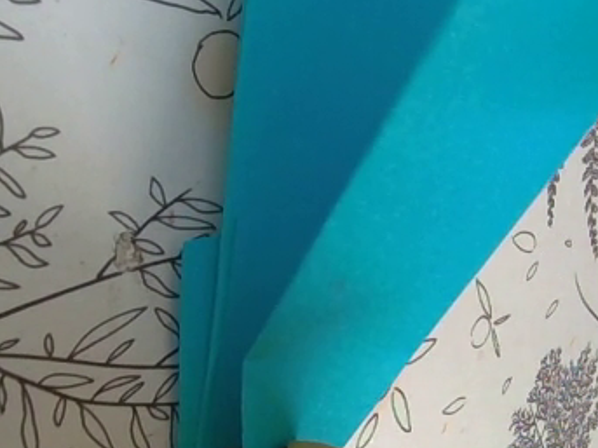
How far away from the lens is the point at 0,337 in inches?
2.64

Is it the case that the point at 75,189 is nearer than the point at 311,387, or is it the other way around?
the point at 75,189

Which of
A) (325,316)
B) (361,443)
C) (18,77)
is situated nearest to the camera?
(18,77)

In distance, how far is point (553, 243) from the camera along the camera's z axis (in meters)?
0.151

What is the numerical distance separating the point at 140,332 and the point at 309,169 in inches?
1.07

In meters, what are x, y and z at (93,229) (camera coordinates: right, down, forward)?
(-0.022, 0.001, 0.072)

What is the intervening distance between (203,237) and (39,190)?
0.022 m

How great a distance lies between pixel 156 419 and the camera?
0.271 ft

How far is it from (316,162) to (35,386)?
3.9cm

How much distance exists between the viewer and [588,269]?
166 millimetres

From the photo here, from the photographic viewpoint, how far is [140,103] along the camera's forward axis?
74 mm

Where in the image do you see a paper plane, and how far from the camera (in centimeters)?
(401, 33), 7.4 centimeters

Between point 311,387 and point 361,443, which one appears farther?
point 361,443

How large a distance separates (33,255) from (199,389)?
28mm

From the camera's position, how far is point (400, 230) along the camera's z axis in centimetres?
8.8

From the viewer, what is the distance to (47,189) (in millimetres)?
68

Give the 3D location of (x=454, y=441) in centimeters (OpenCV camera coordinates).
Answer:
(3.0, 4.2, 13.5)

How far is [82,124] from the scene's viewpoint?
70 mm
